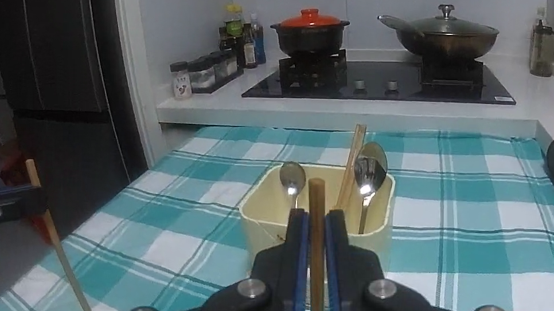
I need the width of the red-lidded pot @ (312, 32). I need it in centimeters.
20.0 cm.

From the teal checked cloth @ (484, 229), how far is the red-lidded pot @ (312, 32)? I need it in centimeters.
74.4 cm.

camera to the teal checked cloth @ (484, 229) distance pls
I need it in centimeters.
47.5 cm.

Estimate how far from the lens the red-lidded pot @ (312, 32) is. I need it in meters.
1.020 m.

